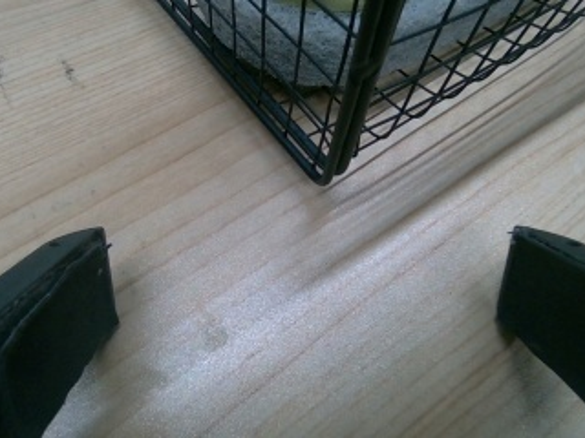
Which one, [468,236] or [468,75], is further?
[468,75]

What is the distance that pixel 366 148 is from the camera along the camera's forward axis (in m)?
0.121

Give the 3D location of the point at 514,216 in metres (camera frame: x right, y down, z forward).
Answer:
(0.061, -0.001, 0.114)

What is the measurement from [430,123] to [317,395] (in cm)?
8.7

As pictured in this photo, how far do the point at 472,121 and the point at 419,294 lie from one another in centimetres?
6.2

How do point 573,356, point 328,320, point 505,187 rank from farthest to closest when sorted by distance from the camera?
point 505,187 > point 328,320 > point 573,356

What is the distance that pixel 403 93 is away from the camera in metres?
0.132

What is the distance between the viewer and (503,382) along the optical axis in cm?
9.3

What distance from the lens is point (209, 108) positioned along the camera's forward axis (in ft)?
0.411

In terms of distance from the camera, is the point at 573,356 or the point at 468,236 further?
the point at 468,236

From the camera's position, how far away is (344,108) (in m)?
0.084

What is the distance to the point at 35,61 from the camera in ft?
0.429

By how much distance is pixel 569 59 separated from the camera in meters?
0.143

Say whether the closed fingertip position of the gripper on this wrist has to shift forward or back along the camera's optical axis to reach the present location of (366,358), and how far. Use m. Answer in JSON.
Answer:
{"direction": "back", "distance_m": 0.020}

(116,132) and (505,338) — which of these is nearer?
(505,338)

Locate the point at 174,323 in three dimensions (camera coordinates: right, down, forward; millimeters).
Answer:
(-29, 26, 94)

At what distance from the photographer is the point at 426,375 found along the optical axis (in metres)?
0.093

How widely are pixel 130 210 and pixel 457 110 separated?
0.105m

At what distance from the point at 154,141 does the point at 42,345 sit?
7.4cm

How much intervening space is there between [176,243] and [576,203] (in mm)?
112

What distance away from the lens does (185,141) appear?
0.119 metres

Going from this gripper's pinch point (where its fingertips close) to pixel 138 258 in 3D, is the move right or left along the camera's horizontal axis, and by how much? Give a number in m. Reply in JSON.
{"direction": "left", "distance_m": 0.042}

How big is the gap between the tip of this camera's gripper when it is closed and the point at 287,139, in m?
0.031

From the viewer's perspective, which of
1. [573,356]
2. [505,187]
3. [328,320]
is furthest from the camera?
[505,187]

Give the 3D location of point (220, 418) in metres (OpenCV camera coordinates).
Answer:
(-0.016, 0.044, 0.086)

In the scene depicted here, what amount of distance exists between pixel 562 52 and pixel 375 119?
0.248ft

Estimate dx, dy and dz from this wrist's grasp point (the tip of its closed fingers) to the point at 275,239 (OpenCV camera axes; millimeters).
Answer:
(-6, -2, -8)
